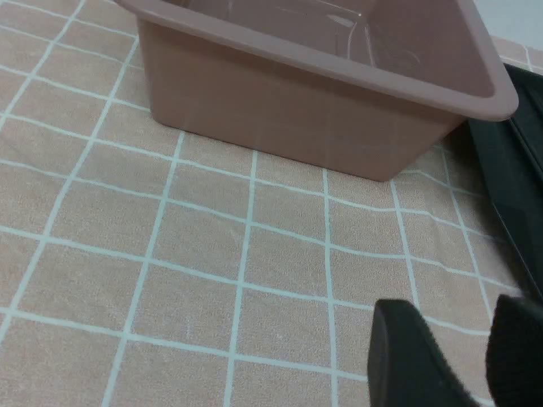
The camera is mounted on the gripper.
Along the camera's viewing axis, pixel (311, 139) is 300 mm out.
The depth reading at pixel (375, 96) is 263 mm.
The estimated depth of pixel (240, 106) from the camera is 283 mm.
